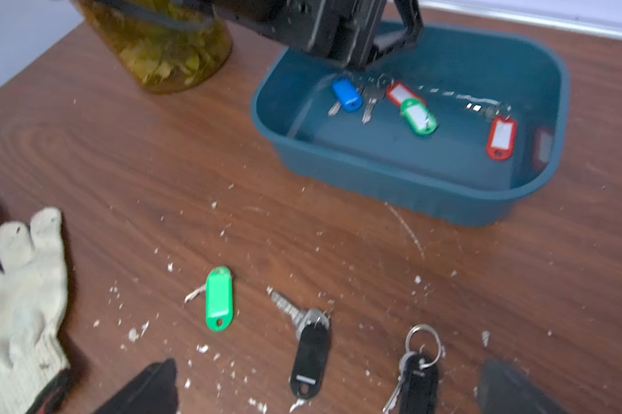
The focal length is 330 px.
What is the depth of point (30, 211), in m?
0.379
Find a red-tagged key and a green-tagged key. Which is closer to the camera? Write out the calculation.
Red-tagged key: pixel (502, 137), depth: about 31.0 cm
Green-tagged key: pixel (220, 311), depth: about 27.2 cm
Compare the depths: 27.2 < 31.0
Closer to the camera: green-tagged key
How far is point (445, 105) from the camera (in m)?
0.351
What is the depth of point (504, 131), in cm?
31.2
